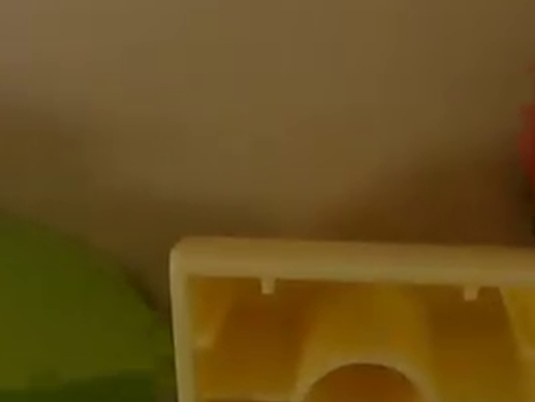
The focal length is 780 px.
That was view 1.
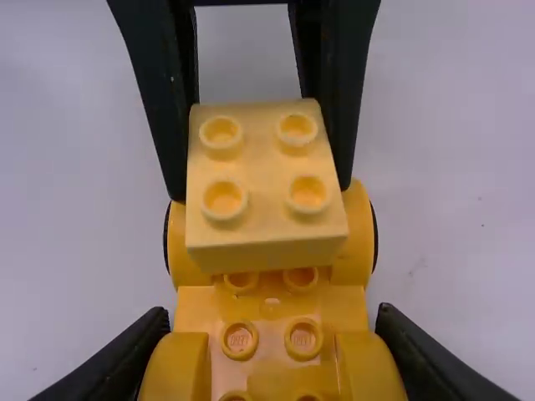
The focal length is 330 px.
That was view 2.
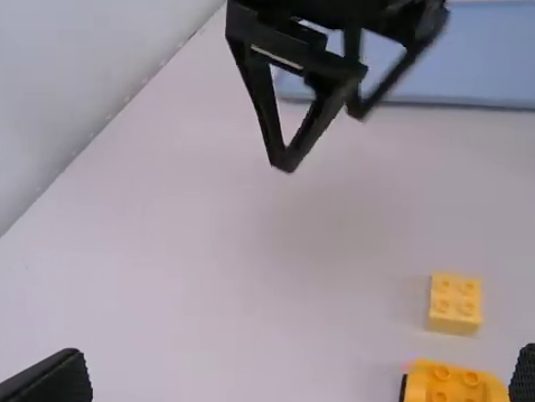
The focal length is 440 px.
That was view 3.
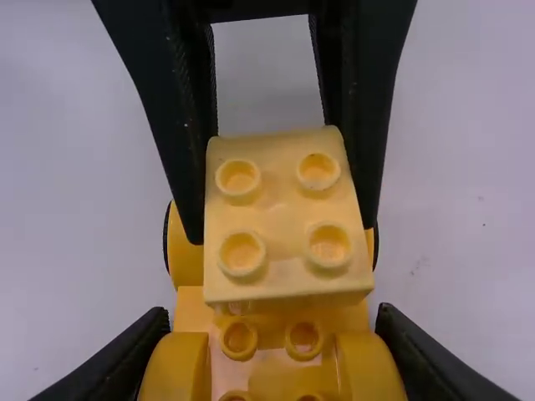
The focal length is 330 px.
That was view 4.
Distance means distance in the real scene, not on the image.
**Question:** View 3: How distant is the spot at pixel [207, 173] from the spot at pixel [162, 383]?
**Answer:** about 22.7 centimeters

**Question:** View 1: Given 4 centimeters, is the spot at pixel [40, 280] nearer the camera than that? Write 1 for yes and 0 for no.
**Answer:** 0

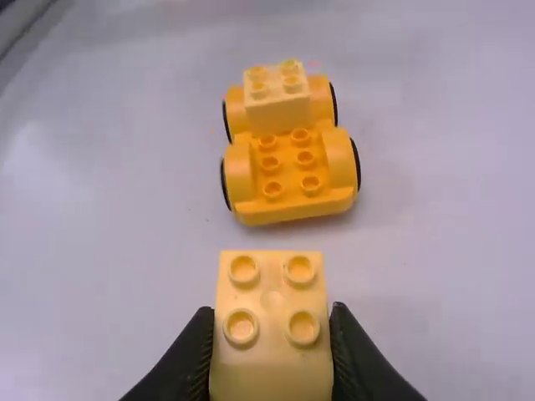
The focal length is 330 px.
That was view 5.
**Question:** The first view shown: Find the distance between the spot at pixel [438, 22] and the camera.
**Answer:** about 7.8 centimeters

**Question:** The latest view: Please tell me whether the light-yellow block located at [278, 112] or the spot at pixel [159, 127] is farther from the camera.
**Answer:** the spot at pixel [159, 127]

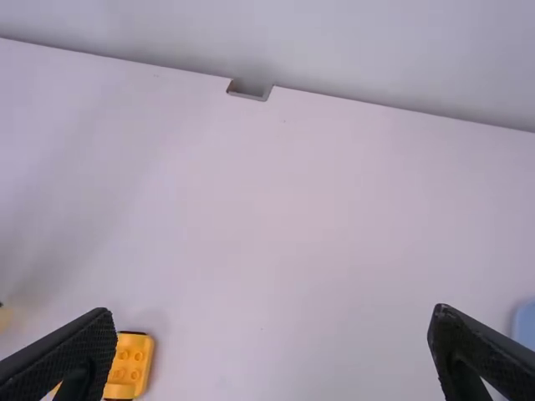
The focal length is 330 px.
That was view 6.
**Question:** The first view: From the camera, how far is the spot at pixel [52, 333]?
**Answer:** about 8.0 centimeters

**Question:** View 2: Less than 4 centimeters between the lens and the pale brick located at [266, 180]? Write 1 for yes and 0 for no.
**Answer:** 0

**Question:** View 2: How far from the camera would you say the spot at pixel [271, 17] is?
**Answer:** about 19.6 centimeters

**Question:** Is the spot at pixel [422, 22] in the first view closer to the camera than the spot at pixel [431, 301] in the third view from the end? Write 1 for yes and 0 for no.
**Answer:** 1

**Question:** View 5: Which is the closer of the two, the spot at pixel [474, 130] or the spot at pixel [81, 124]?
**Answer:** the spot at pixel [474, 130]

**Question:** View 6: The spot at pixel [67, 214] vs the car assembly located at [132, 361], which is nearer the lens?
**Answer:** the car assembly located at [132, 361]

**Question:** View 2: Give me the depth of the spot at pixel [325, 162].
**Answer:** about 7.3 centimeters

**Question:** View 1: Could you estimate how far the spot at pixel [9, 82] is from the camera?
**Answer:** about 8.7 centimeters

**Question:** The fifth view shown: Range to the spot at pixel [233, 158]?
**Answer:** about 14.5 centimeters

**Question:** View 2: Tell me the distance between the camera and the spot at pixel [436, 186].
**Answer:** about 13.1 centimeters

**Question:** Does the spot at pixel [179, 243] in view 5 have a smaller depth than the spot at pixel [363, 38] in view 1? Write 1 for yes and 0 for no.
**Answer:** 0

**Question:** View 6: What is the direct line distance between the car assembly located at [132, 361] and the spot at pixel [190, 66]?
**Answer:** about 43.3 centimeters

